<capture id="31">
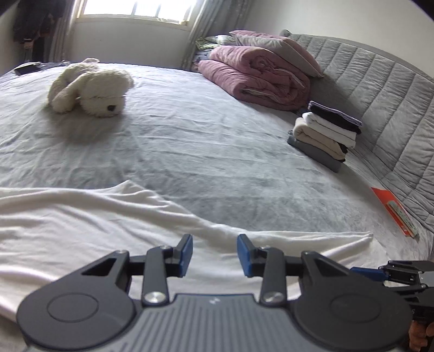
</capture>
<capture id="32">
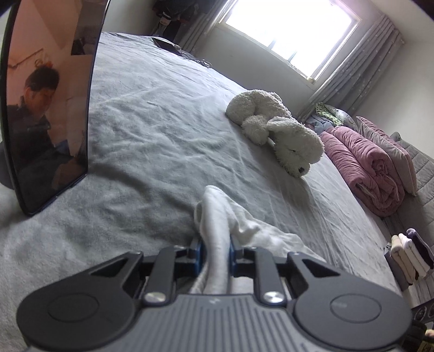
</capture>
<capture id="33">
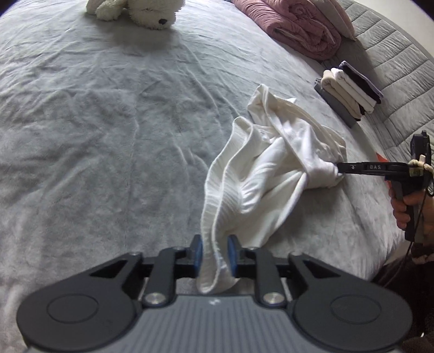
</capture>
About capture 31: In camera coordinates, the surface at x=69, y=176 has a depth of 23 centimetres.
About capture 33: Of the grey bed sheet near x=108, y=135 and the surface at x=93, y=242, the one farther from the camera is the grey bed sheet near x=108, y=135.
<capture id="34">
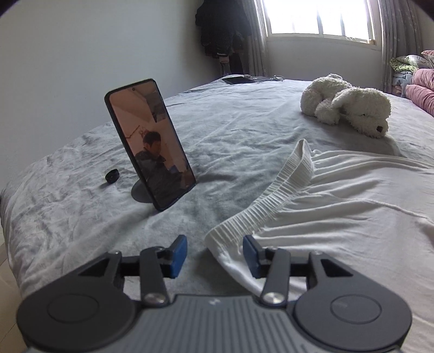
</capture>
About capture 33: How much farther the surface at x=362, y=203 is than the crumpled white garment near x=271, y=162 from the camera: 16 centimetres.
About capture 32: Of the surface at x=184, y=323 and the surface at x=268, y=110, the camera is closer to the surface at x=184, y=323.
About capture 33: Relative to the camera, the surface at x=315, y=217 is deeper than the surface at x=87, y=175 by 11 centimetres.
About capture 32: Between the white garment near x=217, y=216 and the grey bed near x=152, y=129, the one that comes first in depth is the white garment.
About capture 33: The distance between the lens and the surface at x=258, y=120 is 28 centimetres.
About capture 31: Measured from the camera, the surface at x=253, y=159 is 44 centimetres away.
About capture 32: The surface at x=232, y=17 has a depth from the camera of 184 centimetres.
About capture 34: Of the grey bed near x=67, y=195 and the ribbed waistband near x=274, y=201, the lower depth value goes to the ribbed waistband.
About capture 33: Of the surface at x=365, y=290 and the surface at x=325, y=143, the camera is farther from the surface at x=325, y=143.
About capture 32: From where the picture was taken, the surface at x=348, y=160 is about 98 centimetres away.
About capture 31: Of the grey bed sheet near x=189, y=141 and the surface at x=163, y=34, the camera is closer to the grey bed sheet near x=189, y=141.
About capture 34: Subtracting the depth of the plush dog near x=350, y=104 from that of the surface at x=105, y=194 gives -6 centimetres.
